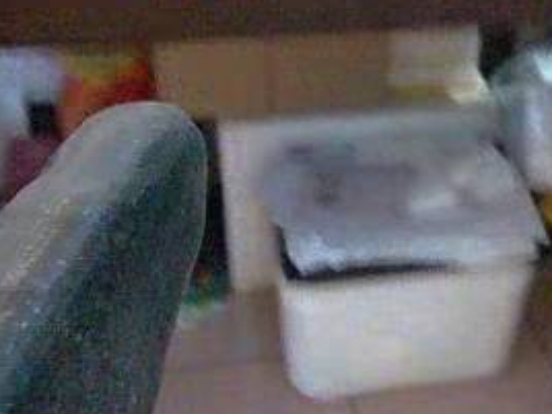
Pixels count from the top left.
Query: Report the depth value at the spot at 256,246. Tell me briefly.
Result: Roughly 46.1 inches.
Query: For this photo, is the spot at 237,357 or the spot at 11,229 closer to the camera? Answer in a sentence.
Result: I'd say the spot at 11,229.
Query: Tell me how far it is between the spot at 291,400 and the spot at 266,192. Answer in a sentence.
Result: They're about 10.6 inches apart.
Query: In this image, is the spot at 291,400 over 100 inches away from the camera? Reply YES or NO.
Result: NO.
